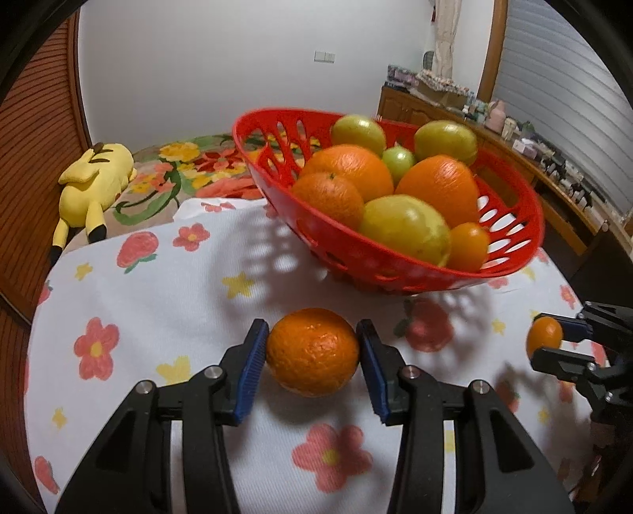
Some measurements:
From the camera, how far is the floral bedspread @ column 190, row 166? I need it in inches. 32.9 inches
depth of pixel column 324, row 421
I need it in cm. 11.8 centimetres
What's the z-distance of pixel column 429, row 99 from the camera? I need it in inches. 51.8 inches
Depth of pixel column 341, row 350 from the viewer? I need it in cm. 10.1 centimetres
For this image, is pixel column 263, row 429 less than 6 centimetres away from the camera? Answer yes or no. No
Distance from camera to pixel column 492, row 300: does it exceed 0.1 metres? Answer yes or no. Yes
